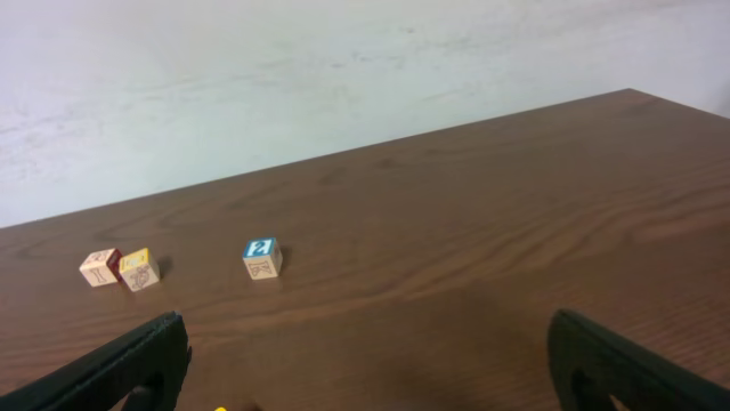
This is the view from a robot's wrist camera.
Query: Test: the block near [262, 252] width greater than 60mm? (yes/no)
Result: no
